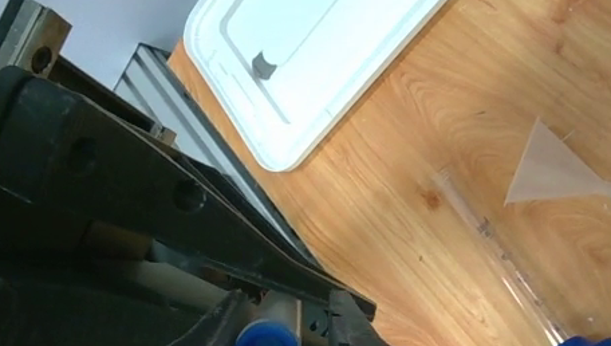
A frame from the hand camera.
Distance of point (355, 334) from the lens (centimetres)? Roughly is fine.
10 cm.
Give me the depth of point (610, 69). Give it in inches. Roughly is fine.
Roughly 15 in from the viewpoint.
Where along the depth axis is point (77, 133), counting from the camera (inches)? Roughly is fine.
It's roughly 4 in from the lens.
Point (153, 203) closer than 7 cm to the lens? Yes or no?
no
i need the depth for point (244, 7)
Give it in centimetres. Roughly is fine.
Somewhere near 59 cm.
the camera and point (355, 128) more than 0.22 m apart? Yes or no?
yes
